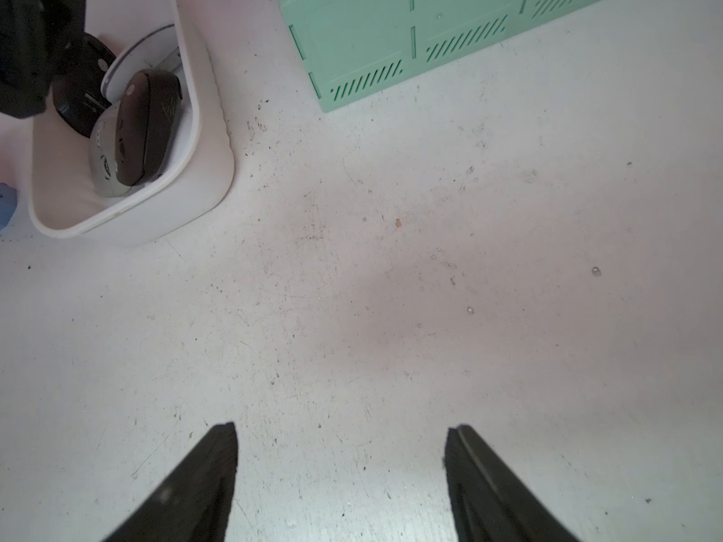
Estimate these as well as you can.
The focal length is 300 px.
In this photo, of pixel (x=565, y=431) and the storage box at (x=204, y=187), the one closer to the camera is pixel (x=565, y=431).
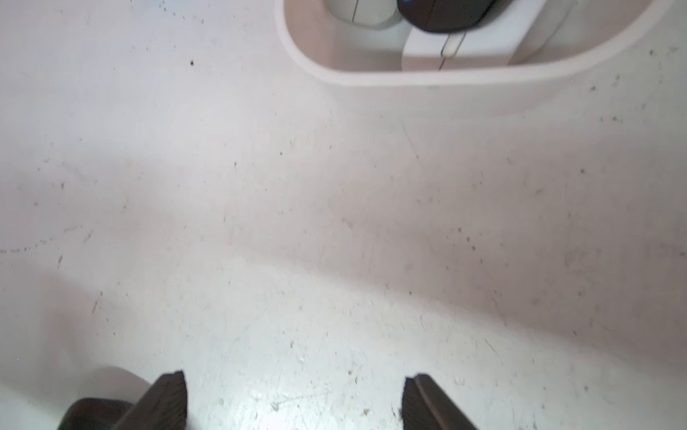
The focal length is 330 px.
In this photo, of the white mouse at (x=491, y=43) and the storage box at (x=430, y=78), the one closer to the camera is the storage box.
